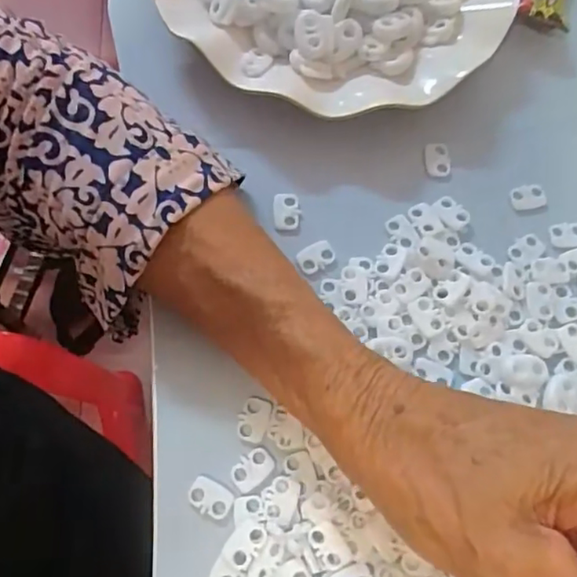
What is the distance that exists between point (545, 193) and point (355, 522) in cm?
18.5

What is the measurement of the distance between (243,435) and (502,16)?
9.78 inches

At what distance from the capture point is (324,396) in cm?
19.8

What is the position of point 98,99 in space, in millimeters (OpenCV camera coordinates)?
(-76, -75, 234)

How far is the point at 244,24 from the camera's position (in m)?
0.29

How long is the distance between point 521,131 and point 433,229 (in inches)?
3.06

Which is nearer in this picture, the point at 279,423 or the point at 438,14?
the point at 279,423

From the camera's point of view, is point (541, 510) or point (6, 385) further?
point (6, 385)

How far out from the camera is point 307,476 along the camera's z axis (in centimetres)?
24.4

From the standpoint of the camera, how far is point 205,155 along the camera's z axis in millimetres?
247

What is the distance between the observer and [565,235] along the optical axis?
289 mm

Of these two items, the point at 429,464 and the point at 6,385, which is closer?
the point at 429,464

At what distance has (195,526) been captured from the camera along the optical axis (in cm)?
23.5

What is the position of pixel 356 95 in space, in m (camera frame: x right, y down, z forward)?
(0.033, -0.096, 0.293)

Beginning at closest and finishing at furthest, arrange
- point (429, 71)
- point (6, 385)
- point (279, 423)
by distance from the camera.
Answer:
point (279, 423), point (429, 71), point (6, 385)

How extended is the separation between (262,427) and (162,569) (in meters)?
0.07

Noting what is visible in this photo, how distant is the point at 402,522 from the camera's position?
0.18 meters

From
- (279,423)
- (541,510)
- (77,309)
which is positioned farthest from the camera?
(77,309)

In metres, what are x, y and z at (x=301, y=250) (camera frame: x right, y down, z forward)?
(0.006, -0.018, 0.275)

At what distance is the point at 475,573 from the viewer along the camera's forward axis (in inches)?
6.54

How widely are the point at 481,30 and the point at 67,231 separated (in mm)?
231

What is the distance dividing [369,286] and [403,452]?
104 millimetres

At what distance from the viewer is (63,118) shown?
23.3 centimetres
